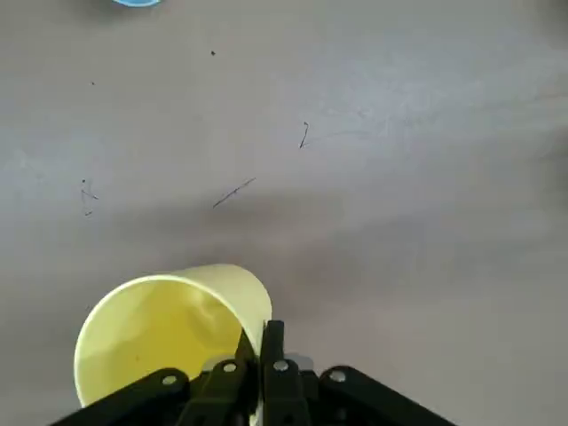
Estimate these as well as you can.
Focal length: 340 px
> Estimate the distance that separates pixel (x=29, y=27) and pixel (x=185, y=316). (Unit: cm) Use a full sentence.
Pixel (x=185, y=316) lies at a distance from pixel (x=29, y=27) of about 26.9 cm.
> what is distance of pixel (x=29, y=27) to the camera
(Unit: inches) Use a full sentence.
The estimated depth of pixel (x=29, y=27) from the camera is 10.9 in.
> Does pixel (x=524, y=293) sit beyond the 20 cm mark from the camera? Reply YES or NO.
YES
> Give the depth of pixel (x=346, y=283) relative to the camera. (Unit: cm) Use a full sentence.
The distance from the camera to pixel (x=346, y=283) is 29.5 cm.
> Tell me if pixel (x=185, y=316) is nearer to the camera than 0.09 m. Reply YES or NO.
NO
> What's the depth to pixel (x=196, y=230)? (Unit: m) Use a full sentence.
The depth of pixel (x=196, y=230) is 0.296 m.
